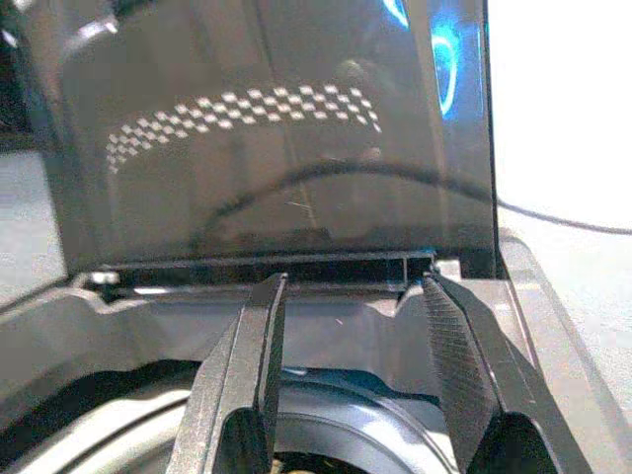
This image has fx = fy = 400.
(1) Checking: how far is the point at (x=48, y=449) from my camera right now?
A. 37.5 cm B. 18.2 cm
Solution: A. 37.5 cm
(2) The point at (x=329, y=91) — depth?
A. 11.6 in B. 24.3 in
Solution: A. 11.6 in
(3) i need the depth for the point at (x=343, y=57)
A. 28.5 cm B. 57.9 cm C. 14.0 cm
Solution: A. 28.5 cm
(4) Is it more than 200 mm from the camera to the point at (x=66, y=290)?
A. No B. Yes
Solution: B. Yes
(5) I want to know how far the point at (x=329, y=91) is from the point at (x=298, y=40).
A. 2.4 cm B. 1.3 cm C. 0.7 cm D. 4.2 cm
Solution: D. 4.2 cm
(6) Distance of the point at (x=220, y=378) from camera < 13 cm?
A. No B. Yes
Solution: B. Yes
